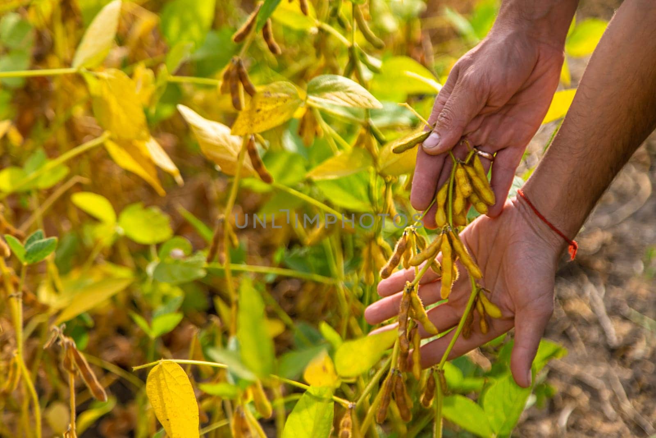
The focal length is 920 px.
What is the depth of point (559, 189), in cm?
74.3
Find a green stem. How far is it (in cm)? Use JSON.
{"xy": [275, 272], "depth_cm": 86.7}
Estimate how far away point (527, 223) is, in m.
0.744
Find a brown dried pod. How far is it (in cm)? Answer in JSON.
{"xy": [258, 161], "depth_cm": 74.3}
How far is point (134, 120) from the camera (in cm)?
78.3
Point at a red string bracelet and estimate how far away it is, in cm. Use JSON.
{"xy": [552, 226], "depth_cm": 73.8}
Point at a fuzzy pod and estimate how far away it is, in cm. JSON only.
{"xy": [447, 269], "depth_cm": 65.1}
